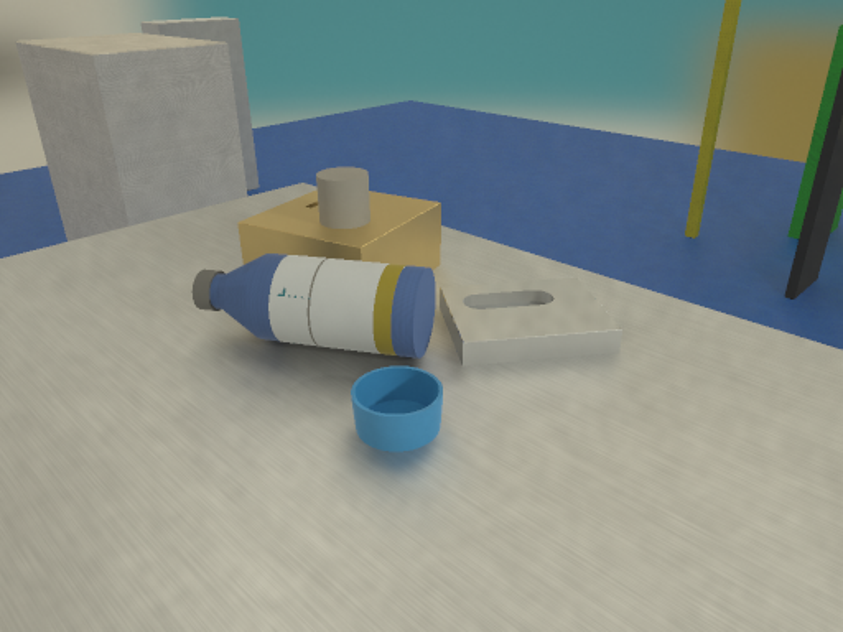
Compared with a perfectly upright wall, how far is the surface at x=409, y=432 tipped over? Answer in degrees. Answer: 4°
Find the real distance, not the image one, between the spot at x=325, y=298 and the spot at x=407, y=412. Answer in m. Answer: 0.097 m
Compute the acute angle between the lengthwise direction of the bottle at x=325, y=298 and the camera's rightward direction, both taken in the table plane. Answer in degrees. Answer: 15°
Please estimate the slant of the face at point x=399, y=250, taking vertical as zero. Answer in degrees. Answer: 0°
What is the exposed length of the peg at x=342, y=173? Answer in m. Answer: 0.039 m
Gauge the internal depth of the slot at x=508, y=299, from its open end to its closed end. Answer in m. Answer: 0.010 m
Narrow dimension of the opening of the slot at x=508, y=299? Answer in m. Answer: 0.026 m
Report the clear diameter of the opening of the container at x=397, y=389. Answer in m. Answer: 0.049 m
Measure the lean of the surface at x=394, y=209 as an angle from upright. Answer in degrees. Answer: 90°
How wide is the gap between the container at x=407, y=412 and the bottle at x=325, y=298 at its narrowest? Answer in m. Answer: 0.030 m
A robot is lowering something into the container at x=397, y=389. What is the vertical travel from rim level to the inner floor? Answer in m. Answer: 0.022 m
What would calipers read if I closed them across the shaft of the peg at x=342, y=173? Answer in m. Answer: 0.041 m
